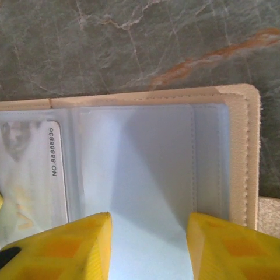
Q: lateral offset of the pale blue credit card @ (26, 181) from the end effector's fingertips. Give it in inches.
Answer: 2.7 left
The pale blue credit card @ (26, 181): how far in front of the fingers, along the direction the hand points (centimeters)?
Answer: 3.4
